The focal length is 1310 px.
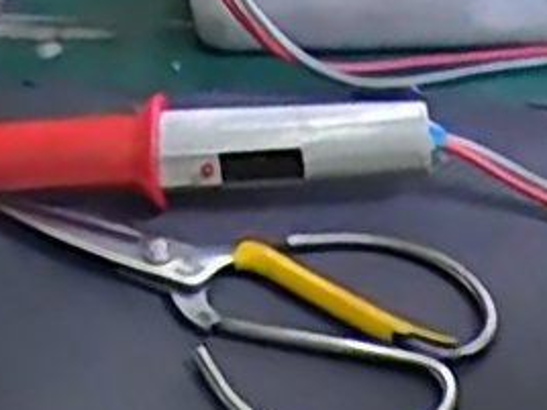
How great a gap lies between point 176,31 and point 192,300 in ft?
0.68

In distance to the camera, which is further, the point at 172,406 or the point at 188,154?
the point at 188,154

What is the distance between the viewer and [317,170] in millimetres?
510

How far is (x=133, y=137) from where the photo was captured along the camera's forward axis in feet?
1.68

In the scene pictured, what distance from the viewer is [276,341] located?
0.47m

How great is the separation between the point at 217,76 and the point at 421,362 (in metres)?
0.20

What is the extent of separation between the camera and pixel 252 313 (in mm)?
479

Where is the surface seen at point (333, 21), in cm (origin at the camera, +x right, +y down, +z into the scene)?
(2.7, -8.4, 59.9)

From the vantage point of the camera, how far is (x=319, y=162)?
0.51 meters

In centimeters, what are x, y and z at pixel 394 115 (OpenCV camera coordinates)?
(4.7, -3.5, 51.3)

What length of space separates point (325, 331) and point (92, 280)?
90 mm

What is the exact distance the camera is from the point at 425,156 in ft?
1.68

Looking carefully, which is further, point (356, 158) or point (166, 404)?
point (356, 158)

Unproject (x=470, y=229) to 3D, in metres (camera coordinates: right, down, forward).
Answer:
(0.076, 0.010, 0.508)

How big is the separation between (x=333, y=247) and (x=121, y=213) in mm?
83

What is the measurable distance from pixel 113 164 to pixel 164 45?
0.428 feet

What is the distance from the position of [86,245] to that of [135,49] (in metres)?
0.14

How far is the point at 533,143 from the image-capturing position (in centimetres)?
56.2

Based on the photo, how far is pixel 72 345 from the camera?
0.47 meters

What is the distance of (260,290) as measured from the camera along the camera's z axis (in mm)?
486
